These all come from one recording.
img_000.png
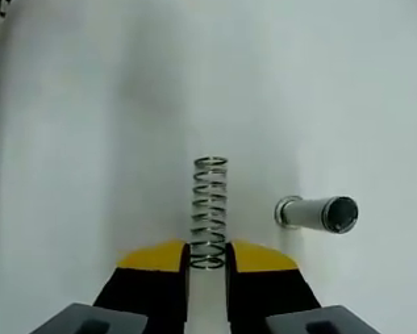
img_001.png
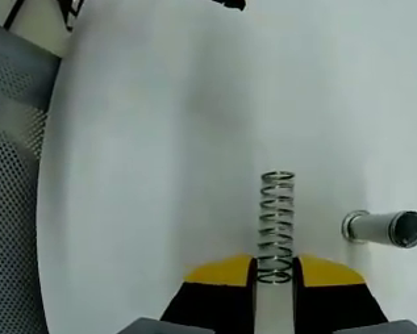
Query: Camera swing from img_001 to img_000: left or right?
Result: Right
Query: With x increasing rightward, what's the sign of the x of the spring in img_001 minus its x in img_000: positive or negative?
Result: Positive
